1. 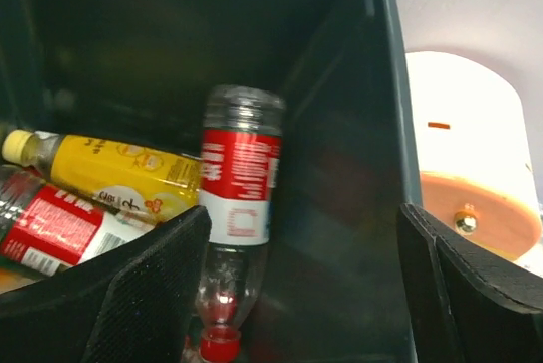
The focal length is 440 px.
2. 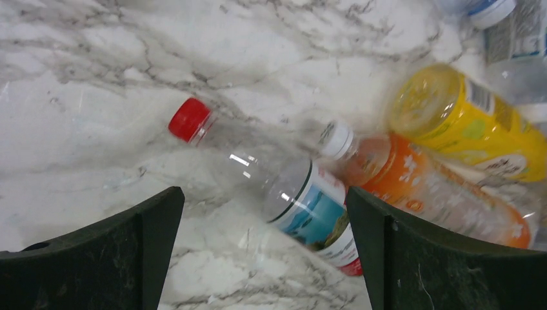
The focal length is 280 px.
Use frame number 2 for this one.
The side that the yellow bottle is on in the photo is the right.
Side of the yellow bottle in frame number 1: left.
